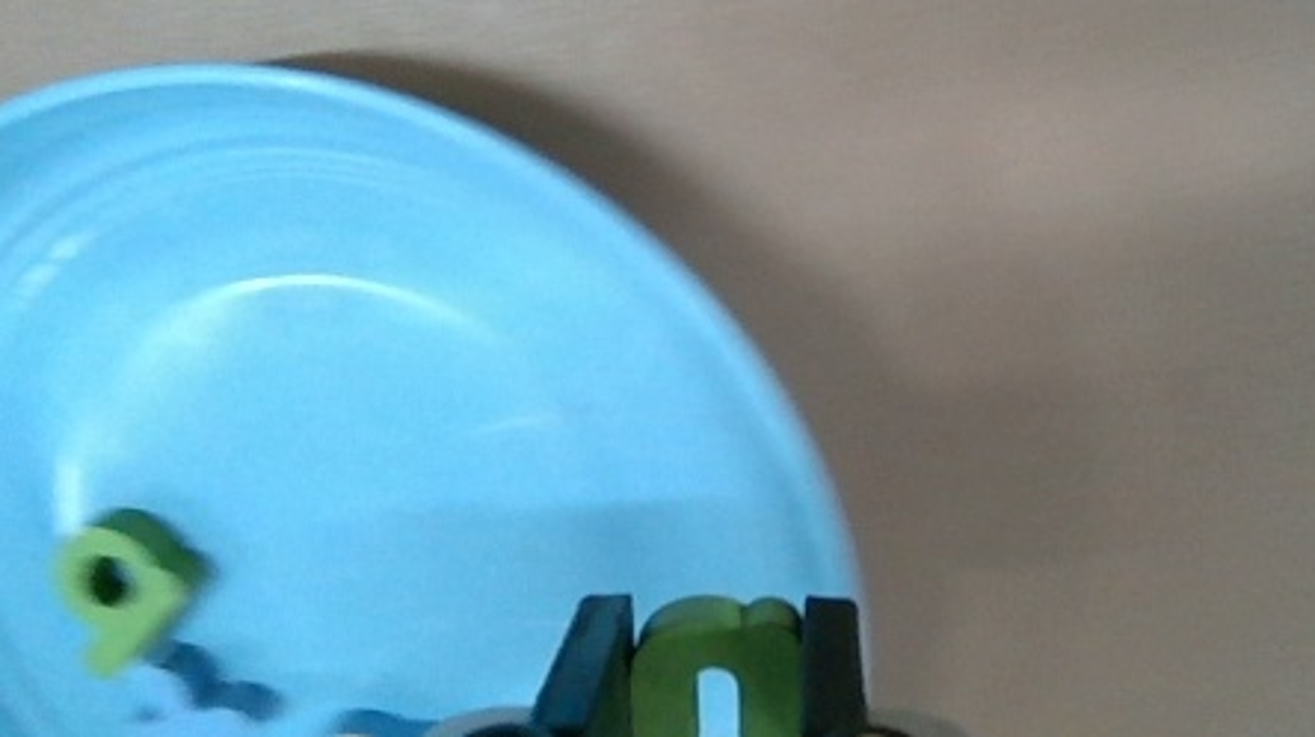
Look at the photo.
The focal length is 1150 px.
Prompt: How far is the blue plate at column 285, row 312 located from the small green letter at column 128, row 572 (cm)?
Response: ~6.6 centimetres

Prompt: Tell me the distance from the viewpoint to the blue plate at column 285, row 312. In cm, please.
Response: ~20.8 centimetres

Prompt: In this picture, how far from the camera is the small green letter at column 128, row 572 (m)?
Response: ~0.223 metres

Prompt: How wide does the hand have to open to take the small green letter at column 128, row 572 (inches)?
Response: ~1.0 inches

